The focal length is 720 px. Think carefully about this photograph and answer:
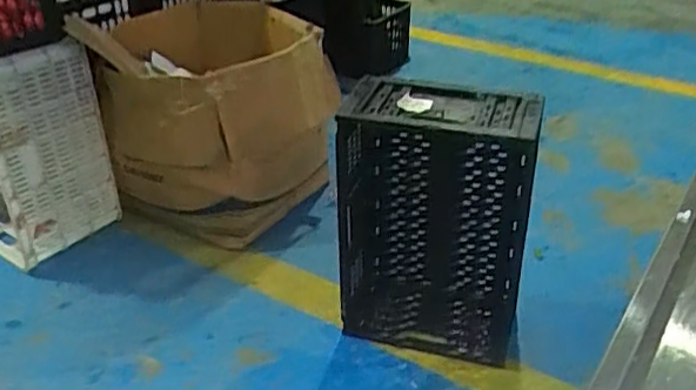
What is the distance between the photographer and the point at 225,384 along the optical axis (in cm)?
170.6

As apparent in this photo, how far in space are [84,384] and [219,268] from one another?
0.481 metres

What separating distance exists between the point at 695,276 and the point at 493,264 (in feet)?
3.601

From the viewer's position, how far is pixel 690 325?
62.0 cm

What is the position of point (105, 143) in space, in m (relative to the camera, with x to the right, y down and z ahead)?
(-0.766, -0.161, 2.267)

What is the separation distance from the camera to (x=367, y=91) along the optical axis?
1.499m

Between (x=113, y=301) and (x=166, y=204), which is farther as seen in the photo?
(x=166, y=204)

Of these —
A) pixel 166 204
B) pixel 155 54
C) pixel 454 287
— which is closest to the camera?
pixel 454 287

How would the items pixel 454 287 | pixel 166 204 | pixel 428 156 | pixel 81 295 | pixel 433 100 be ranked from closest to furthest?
pixel 433 100, pixel 428 156, pixel 454 287, pixel 81 295, pixel 166 204

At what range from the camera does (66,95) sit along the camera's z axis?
2.070m

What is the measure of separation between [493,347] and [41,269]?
1331mm

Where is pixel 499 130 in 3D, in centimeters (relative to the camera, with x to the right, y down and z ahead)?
(30.1, -12.8, 143.3)

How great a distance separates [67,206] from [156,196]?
261 millimetres

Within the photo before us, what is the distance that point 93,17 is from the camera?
8.610ft

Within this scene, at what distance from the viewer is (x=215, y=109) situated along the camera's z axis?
6.717 feet

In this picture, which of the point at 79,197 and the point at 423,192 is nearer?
the point at 423,192

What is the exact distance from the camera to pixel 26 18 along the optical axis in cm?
213.0

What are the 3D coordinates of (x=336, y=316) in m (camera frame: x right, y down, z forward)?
(-0.030, 0.322, 1.904)

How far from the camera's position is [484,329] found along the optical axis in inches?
69.77

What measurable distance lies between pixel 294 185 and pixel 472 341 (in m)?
0.772

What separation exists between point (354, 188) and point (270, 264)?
476mm

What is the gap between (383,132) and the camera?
1.532 meters
